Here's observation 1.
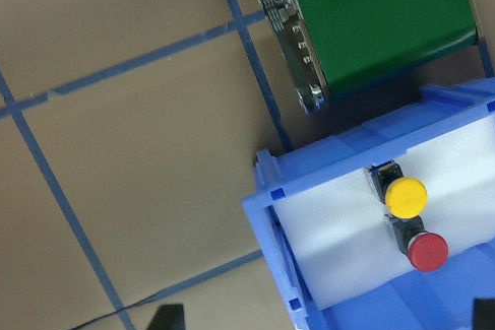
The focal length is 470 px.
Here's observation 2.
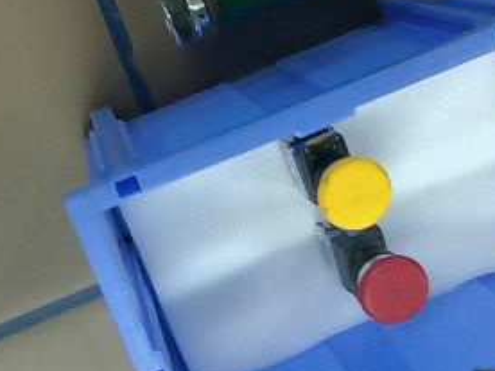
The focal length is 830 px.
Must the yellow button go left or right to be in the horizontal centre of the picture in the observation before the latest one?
left

